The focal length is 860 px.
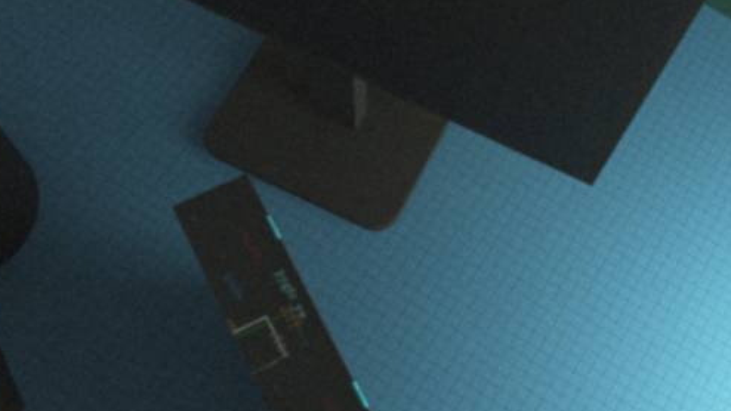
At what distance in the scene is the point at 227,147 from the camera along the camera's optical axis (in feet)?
2.978

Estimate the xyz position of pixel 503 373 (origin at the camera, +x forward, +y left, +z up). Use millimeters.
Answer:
(828, -135, -164)

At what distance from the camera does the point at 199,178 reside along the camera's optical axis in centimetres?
90.6

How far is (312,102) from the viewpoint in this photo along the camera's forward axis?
0.904 meters

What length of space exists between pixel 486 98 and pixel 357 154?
228 millimetres

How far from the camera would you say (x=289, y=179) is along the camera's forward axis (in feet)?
2.933

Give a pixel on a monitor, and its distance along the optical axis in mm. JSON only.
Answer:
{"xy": [404, 0], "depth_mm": 643}

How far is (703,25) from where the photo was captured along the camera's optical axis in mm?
976

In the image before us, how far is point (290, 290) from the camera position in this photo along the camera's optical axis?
556 mm

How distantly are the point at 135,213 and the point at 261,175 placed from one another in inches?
5.04

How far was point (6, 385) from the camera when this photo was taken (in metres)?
0.710

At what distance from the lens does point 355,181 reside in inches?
35.16

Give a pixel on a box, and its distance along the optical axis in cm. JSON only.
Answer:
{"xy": [286, 343], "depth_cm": 54.3}

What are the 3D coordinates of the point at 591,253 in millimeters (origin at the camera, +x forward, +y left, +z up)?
(872, -233, -50)
